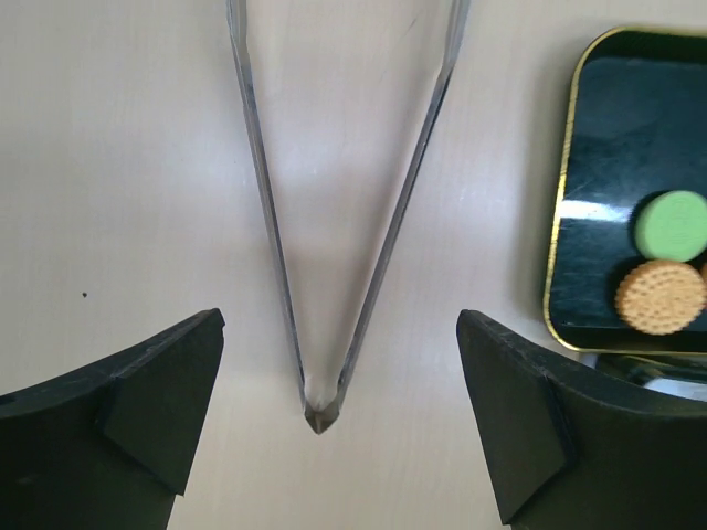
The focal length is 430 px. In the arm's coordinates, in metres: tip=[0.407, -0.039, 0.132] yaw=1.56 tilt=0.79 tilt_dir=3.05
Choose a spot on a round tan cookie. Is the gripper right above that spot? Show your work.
Round tan cookie: at (661, 297)
Where the gripper would land: (333, 278)
Error right in the picture ~ 0.197 m
Error up in the picture ~ -0.014 m
Picture right, in the arm's axes = (cos(yaw), sin(yaw)) = (cos(1.56), sin(1.56)) = (0.011, 1.000)
Picture up, in the arm's axes = (-sin(yaw), cos(yaw)) = (-1.000, 0.011)
Move = error right * picture right + error up * picture up = 0.197 * (0.011, 1.000) + (-0.014) * (-1.000, 0.011) = (0.016, 0.197) m
New position = tip + move = (0.407, -0.039) + (0.016, 0.197) = (0.423, 0.158) m
Distance to move = sqrt(0.016**2 + 0.197**2) = 0.198 m
Lined up (within 0.02 m)? 0.198 >= 0.02, so no
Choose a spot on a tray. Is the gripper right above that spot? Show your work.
Tray: at (636, 122)
Where the gripper would land: (333, 278)
Error right in the picture ~ 0.183 m
Error up in the picture ~ 0.092 m
Picture right, in the arm's axes = (cos(yaw), sin(yaw)) = (cos(1.56), sin(1.56)) = (0.011, 1.000)
Picture up, in the arm's axes = (-sin(yaw), cos(yaw)) = (-1.000, 0.011)
Move = error right * picture right + error up * picture up = 0.183 * (0.011, 1.000) + 0.092 * (-1.000, 0.011) = (-0.090, 0.184) m
New position = tip + move = (0.407, -0.039) + (-0.090, 0.184) = (0.317, 0.145) m
Distance to move = sqrt((-0.090)**2 + 0.184**2) = 0.205 m
Lined up (within 0.02 m)? 0.205 >= 0.02, so no
